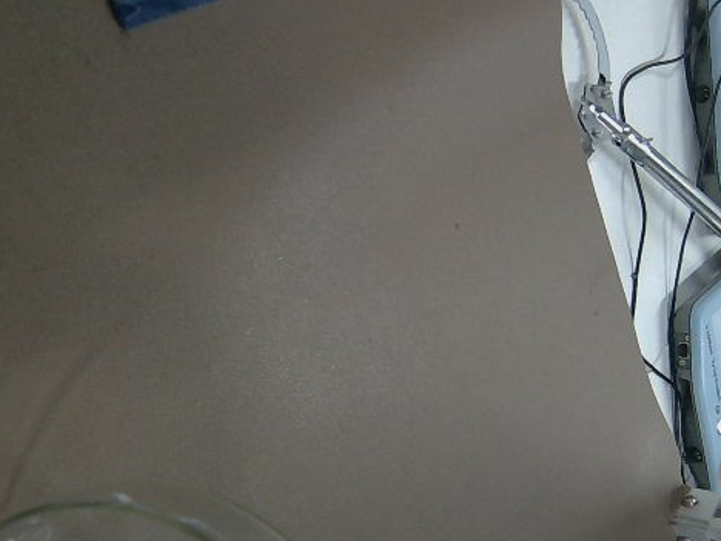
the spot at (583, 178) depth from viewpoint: 38 cm.
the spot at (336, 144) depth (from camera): 27 cm.
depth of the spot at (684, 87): 72 cm.
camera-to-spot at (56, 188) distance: 20 cm.
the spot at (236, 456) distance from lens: 23 cm.
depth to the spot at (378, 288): 28 cm.
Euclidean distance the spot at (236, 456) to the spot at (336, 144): 12 cm.
